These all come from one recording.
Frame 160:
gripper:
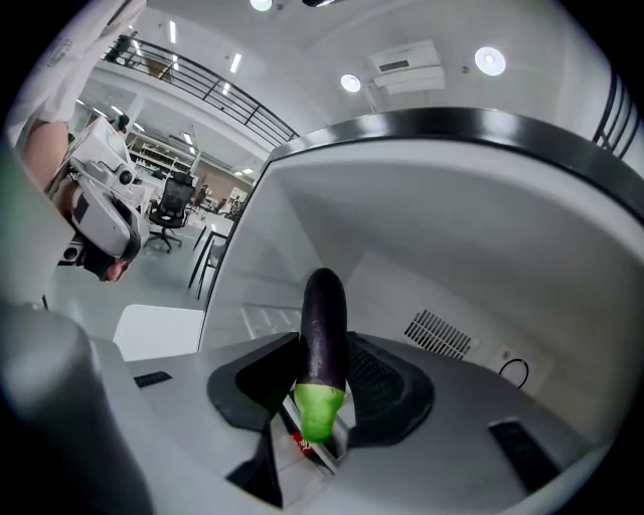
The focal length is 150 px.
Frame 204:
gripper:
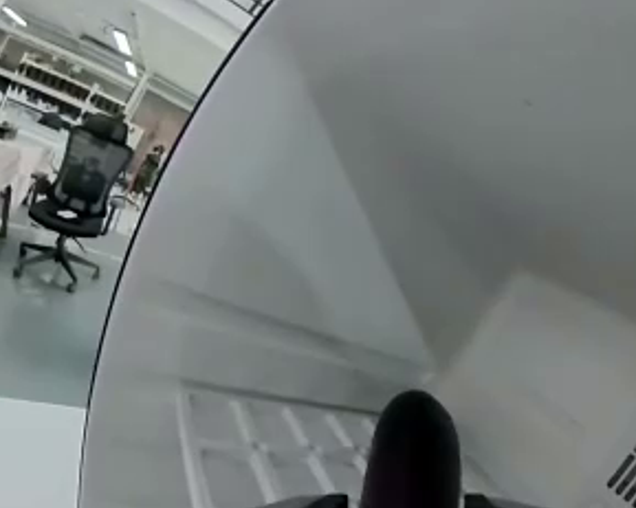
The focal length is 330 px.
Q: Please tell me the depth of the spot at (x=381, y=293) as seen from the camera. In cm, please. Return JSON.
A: {"value_cm": 17.5}
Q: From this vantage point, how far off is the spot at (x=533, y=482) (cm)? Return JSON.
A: {"value_cm": 12.9}
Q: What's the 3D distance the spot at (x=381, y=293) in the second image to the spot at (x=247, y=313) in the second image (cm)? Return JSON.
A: {"value_cm": 7.0}
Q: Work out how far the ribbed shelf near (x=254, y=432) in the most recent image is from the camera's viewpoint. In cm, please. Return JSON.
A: {"value_cm": 13.7}
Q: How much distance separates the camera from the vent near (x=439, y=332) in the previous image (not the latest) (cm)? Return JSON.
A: {"value_cm": 15.7}
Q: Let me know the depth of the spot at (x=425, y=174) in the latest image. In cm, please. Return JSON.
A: {"value_cm": 15.4}
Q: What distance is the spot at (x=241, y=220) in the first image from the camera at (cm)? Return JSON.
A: {"value_cm": 13.5}
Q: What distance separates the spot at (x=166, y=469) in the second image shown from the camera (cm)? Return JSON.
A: {"value_cm": 15.7}
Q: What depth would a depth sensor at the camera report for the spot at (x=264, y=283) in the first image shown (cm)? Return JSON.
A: {"value_cm": 17.6}
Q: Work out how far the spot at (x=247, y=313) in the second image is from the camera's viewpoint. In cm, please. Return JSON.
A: {"value_cm": 15.1}
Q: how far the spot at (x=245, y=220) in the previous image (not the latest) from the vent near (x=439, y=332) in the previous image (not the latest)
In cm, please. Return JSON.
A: {"value_cm": 26.4}
